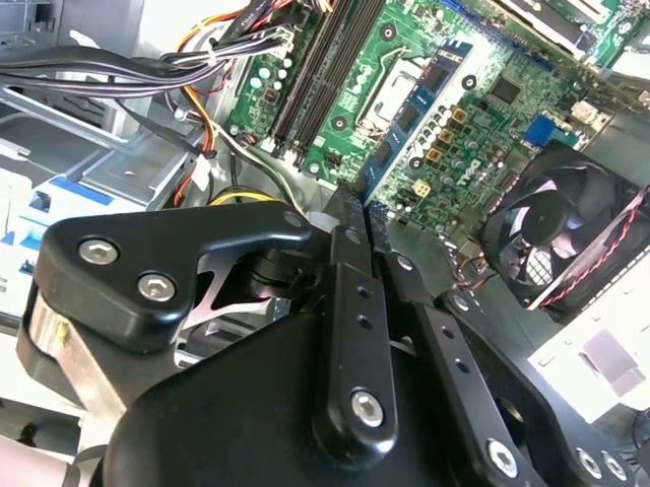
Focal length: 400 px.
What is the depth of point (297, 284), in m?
0.113
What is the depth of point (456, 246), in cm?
37.3
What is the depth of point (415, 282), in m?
0.118
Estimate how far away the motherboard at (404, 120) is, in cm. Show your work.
Real span: about 28.6 cm
Endpoints: (230, 120), (608, 120)
Span in pixels = 608 - 230 = 378 px
Distance = focal length * real span / span in pixels = 400 * 28.6 / 378 = 30.3 cm
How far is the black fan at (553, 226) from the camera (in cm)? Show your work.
Real span: about 9.2 cm
Endpoints: (509, 285), (599, 167)
Span in pixels = sqrt((599 - 509)^2 + (285 - 167)^2) = 148 px
Distance = focal length * real span / span in pixels = 400 * 9.2 / 148 = 24.9 cm
